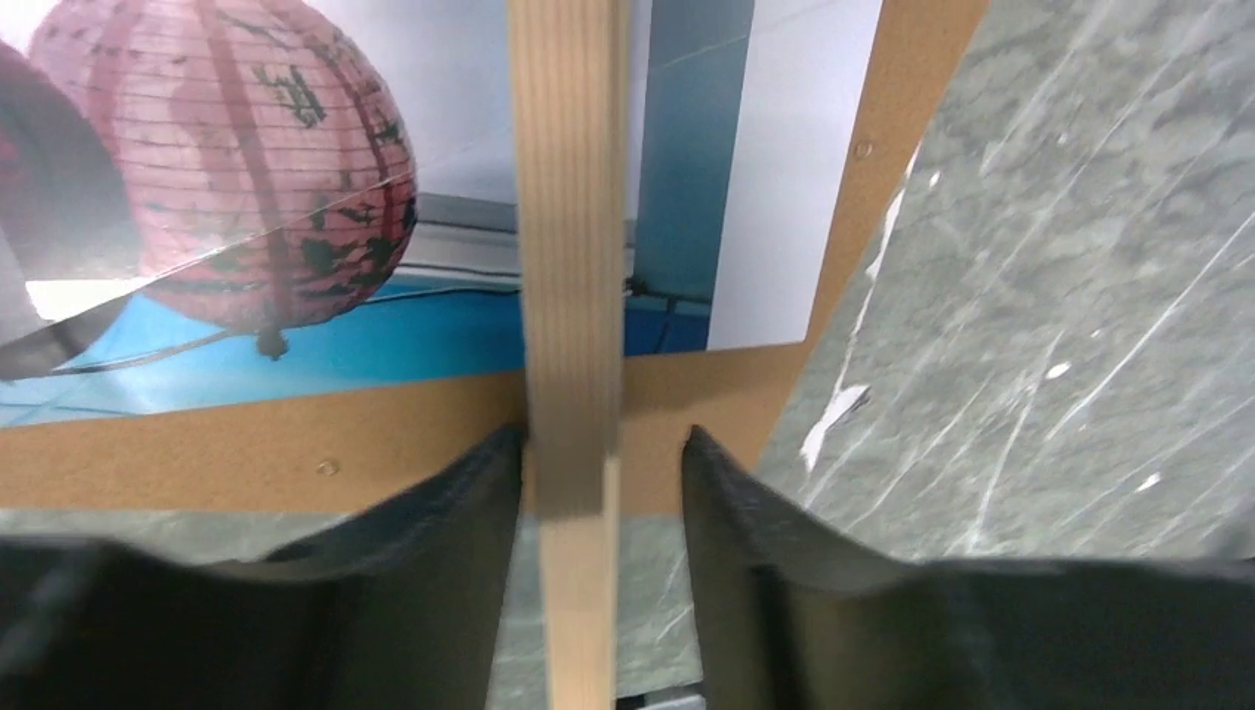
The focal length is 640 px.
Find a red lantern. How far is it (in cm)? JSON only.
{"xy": [228, 92], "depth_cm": 10.1}
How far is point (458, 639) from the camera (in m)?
0.111
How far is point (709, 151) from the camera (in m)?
0.128
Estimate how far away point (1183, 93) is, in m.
0.160
